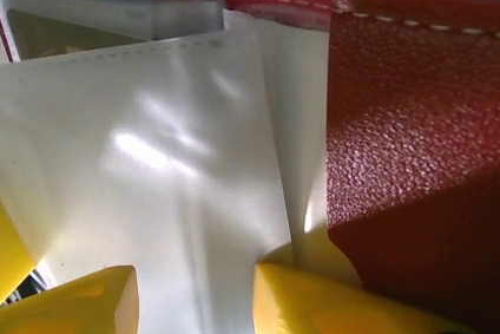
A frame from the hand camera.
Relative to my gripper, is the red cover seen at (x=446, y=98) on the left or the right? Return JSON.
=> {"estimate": "right"}
